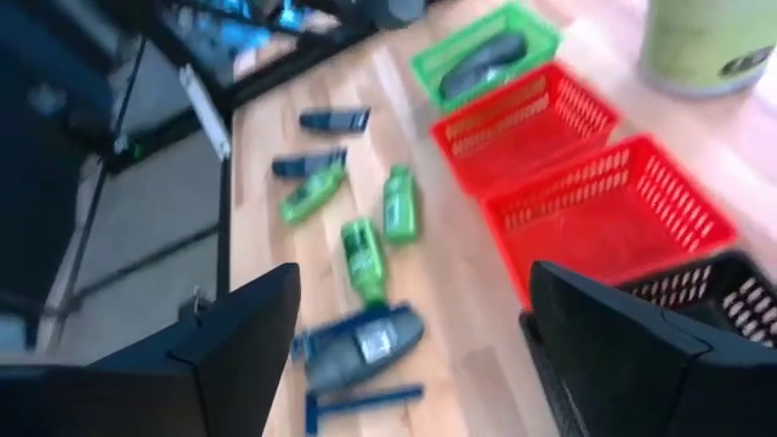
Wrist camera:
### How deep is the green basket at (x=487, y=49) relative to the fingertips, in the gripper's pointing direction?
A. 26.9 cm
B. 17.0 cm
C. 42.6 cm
C

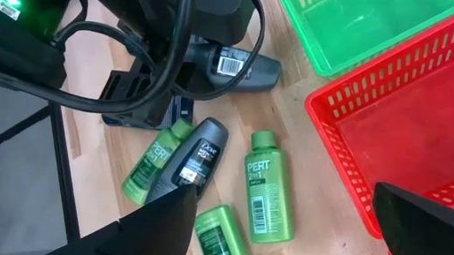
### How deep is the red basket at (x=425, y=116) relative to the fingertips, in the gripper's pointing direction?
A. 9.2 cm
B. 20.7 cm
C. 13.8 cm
C

